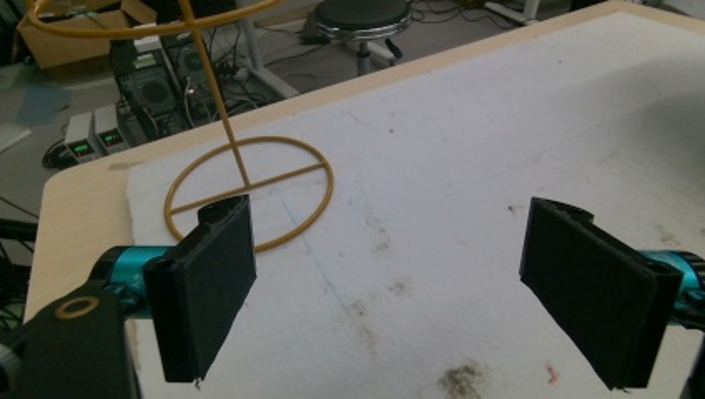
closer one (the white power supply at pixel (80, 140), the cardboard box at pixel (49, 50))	The white power supply
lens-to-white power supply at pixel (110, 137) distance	1.38 m
